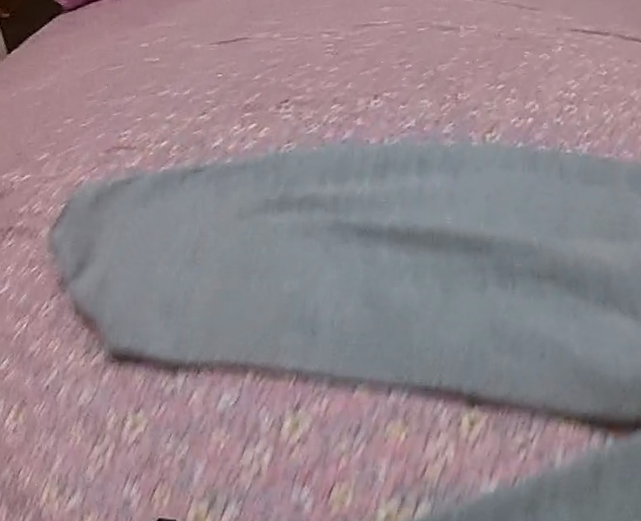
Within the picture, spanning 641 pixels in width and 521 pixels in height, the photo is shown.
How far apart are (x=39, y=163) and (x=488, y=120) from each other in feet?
1.167

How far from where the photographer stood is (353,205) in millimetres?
272

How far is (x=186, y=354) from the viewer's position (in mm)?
208

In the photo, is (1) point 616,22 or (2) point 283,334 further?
(1) point 616,22

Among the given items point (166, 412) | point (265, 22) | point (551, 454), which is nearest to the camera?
point (551, 454)

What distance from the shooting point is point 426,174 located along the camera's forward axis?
288mm

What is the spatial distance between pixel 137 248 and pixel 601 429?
0.241 metres

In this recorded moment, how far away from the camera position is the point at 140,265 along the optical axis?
0.256 metres

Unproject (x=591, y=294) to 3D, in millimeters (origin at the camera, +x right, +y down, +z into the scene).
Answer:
(125, 11, 212)

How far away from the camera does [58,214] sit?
309 millimetres

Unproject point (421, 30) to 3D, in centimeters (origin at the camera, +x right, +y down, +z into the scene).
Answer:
(9.7, -25.5, 50.6)

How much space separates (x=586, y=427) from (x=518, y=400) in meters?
0.029

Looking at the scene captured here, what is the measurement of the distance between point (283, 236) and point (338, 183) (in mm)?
52

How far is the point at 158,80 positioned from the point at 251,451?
0.420 meters

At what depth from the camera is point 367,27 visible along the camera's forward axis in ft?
1.717

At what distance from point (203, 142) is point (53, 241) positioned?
0.122 meters

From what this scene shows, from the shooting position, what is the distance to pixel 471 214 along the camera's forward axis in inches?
10.18

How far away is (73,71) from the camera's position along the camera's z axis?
1.920 feet

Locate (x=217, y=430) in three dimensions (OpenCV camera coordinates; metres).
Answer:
(-0.040, 0.062, 0.180)

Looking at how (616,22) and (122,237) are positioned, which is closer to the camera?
(122,237)

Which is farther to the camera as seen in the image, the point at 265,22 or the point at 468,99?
the point at 265,22

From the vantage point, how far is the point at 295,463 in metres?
0.167

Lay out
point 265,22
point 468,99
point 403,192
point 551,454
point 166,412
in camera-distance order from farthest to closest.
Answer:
point 265,22
point 468,99
point 403,192
point 166,412
point 551,454
